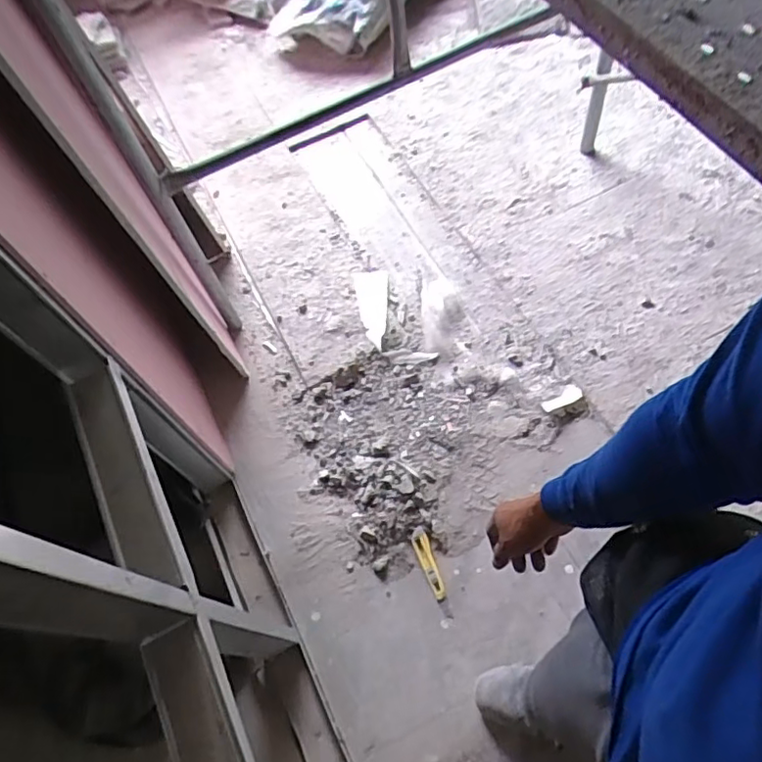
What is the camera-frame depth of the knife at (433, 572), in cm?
130.8
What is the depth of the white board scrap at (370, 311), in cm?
163.8
